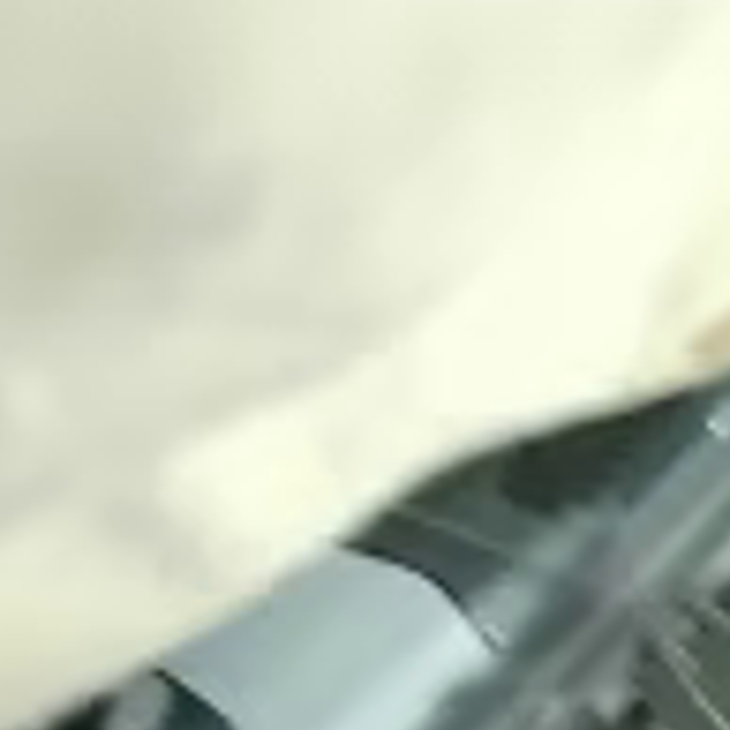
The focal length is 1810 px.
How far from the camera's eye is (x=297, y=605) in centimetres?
32.5

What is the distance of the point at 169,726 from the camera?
0.30 meters

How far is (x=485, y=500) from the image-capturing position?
37.4 centimetres

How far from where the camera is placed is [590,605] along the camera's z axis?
49.2cm

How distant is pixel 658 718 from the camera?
0.51m

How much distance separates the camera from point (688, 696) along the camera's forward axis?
1.590ft

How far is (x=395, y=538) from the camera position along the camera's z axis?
0.35m
